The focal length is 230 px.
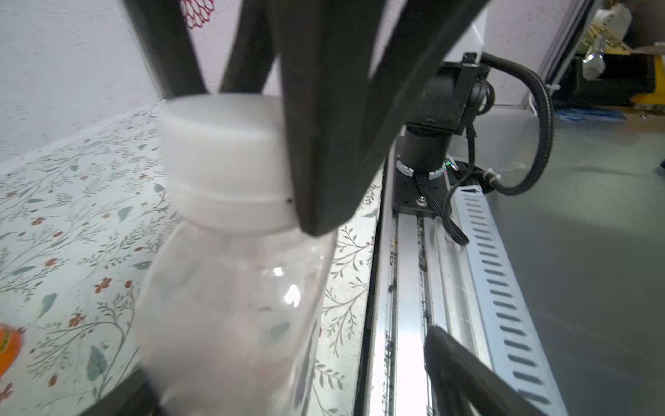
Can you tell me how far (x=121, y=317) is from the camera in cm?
22.1

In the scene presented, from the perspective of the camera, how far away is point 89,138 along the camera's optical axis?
538mm

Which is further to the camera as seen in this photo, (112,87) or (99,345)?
(112,87)

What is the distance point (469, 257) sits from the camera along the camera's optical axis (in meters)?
0.25

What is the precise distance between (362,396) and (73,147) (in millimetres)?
696

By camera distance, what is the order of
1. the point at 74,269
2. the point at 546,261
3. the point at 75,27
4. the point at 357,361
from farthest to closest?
1. the point at 75,27
2. the point at 74,269
3. the point at 546,261
4. the point at 357,361

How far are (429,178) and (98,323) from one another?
1.349 feet

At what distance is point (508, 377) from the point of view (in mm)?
170

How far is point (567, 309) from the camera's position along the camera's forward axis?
0.20 meters

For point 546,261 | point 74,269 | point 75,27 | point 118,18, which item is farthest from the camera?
point 118,18

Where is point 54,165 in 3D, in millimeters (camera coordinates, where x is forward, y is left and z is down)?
(446, 503, -72)

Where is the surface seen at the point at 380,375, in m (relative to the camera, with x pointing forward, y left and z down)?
(0.177, -0.049, 0.122)

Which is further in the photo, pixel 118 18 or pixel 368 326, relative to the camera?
pixel 118 18

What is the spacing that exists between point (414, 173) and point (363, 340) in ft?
0.77

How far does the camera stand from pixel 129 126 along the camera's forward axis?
0.58 m

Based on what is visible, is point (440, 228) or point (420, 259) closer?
point (420, 259)

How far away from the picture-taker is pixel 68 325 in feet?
0.71

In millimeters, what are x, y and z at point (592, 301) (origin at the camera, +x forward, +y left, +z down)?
(206, -245, 80)

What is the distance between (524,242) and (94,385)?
420 mm

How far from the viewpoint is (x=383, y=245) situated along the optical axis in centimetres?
26.5

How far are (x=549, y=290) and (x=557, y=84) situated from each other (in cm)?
55.3

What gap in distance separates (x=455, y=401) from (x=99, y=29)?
937 mm

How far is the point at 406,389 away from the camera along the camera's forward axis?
170mm
